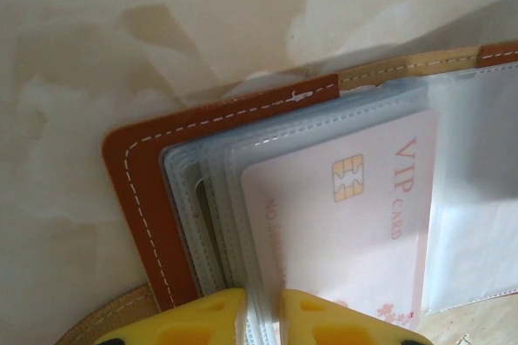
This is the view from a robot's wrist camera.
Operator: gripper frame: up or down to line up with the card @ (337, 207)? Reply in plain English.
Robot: For pointing at the card @ (337, 207), the required vertical shift in the end effector's frame is up.
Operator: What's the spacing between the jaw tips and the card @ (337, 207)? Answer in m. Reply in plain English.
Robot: The distance from the fingertips to the card @ (337, 207) is 0.034 m.
